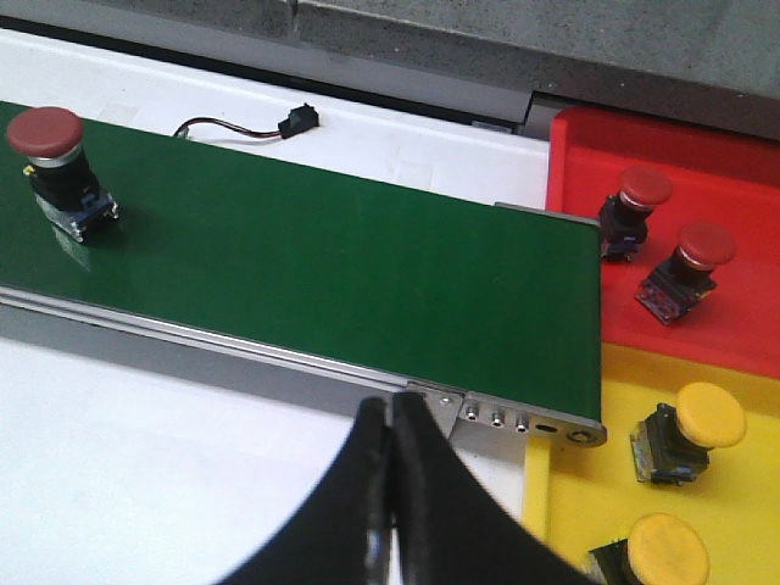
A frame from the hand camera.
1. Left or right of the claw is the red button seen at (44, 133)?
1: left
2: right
1: left
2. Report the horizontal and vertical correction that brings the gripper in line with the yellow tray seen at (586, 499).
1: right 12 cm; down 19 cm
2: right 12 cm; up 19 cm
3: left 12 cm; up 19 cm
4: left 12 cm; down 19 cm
1: right 12 cm; down 19 cm
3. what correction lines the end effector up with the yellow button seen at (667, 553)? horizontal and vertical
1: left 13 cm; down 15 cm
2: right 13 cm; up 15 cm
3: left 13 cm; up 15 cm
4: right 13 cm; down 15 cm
4: right 13 cm; down 15 cm
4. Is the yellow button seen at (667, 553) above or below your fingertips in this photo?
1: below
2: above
1: below
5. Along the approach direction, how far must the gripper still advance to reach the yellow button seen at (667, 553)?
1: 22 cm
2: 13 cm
2: 13 cm
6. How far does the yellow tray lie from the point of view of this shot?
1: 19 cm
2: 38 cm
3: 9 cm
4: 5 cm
2: 38 cm
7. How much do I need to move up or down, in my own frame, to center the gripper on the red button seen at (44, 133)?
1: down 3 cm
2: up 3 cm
2: up 3 cm
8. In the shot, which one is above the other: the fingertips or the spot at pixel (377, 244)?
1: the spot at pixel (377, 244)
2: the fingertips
1: the spot at pixel (377, 244)
